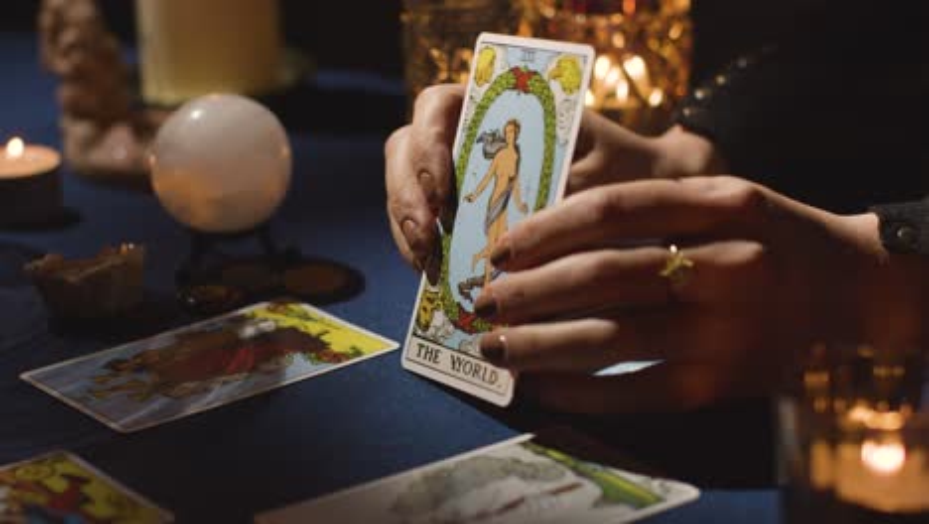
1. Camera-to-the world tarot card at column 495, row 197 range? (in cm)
65.1
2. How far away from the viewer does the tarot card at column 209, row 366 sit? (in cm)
67.3
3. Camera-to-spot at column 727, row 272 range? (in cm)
61.2
